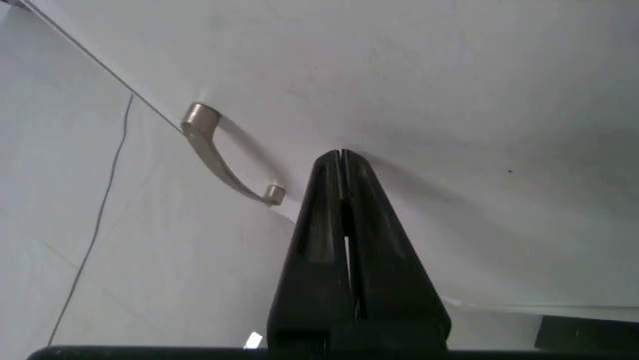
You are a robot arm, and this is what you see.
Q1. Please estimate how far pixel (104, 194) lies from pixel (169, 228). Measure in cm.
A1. around 30.2cm

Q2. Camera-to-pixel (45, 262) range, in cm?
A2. around 104.8cm

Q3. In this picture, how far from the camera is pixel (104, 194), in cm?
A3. around 106.3cm

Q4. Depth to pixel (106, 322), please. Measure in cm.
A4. around 91.8cm

